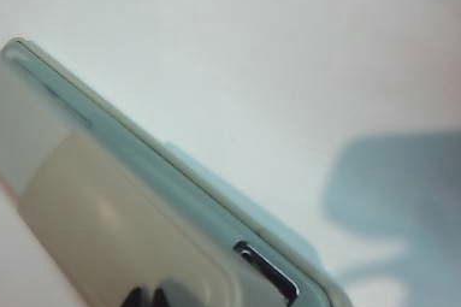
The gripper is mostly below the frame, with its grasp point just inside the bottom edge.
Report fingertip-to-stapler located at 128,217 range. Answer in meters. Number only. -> 0.022
